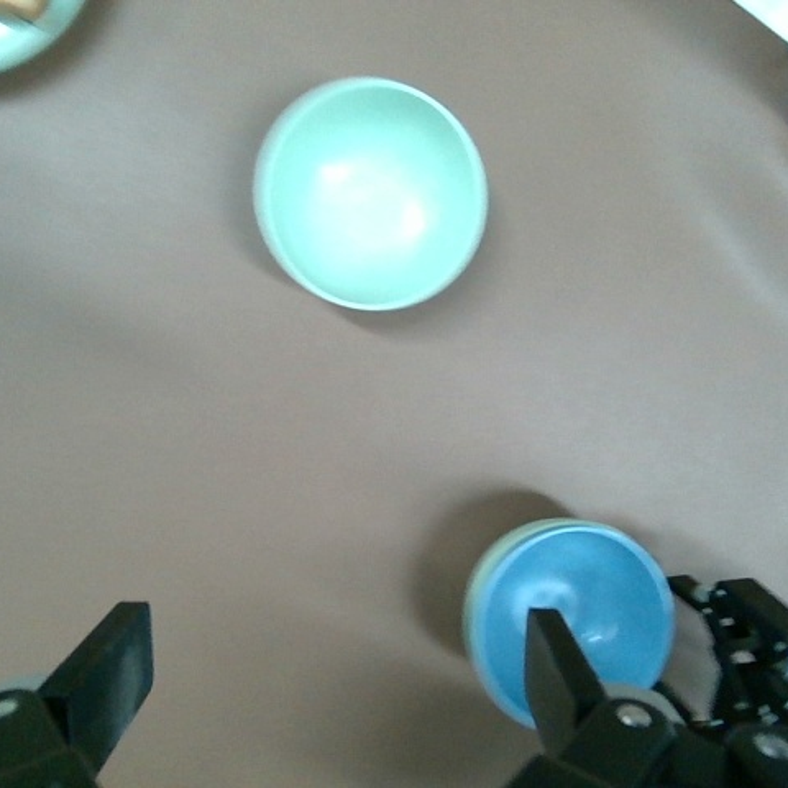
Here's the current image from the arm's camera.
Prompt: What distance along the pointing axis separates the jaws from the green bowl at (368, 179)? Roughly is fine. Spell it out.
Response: Twenty-eight centimetres.

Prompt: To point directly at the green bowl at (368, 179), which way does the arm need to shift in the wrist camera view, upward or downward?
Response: Up.

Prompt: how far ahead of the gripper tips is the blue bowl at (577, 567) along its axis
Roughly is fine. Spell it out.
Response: Twenty-eight centimetres.

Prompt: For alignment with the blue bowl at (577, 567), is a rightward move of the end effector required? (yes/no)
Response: Yes.

